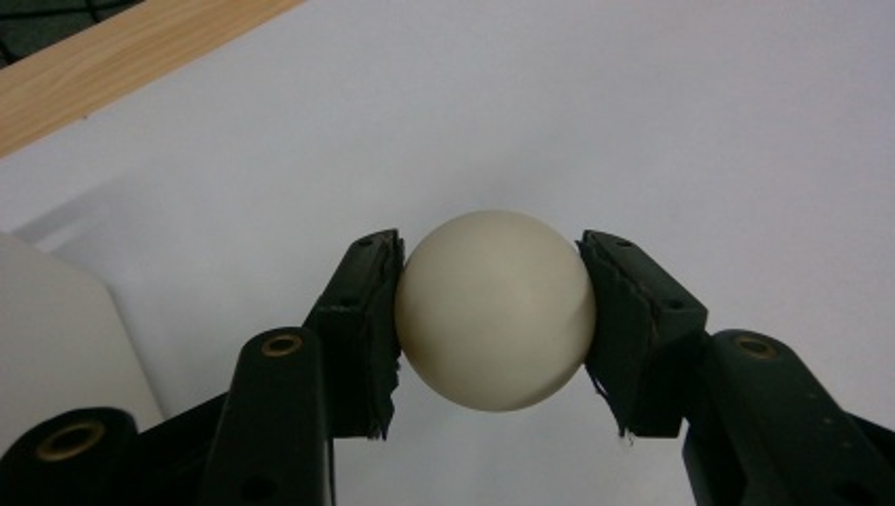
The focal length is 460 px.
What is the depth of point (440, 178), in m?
0.237
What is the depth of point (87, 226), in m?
0.236
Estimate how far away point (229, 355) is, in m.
0.208
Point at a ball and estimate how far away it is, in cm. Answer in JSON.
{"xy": [494, 304], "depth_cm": 8.2}
